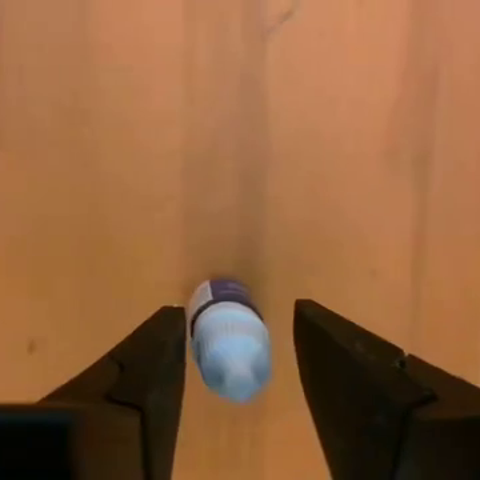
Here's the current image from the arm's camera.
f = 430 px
The white purple-capped bottle at (231, 347) less wide than 3 cm?
Yes.
Estimate depth: the white purple-capped bottle at (231, 347).
9 cm.
